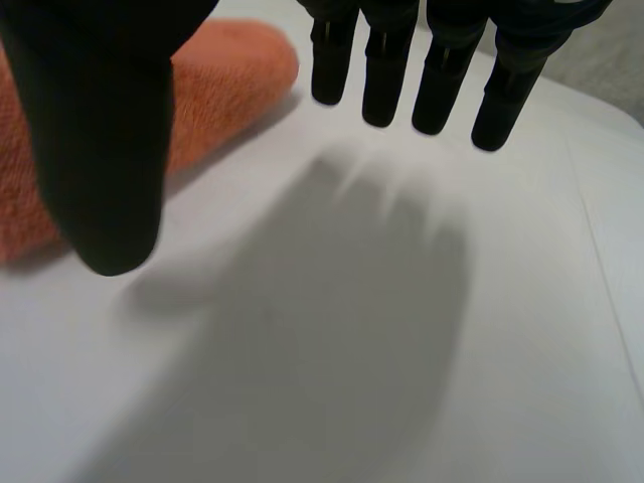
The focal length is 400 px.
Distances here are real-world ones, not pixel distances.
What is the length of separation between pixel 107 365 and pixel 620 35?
66.5 centimetres

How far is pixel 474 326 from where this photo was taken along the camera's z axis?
158 millimetres

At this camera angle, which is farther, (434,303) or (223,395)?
(434,303)

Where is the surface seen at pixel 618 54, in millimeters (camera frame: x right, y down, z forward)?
(394, -241, 516)

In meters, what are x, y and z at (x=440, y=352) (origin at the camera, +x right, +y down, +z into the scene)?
(0.045, 0.042, 0.145)

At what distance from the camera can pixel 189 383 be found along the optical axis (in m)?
0.12

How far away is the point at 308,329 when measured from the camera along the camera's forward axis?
0.14 m

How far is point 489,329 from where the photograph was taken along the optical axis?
159 millimetres

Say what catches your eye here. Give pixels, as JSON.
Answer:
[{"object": "orange towel", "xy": [216, 86]}]

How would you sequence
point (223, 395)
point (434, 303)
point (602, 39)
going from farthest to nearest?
point (602, 39) → point (434, 303) → point (223, 395)

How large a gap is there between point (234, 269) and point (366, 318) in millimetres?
52

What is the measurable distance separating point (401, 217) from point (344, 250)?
43 mm

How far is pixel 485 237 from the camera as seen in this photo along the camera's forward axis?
7.91 inches

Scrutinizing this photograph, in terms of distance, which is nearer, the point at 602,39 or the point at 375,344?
the point at 375,344

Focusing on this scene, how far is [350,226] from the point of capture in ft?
0.59

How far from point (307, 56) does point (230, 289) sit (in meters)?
0.26

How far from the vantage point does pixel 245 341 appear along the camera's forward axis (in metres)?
0.13

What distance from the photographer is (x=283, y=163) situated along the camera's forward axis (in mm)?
203
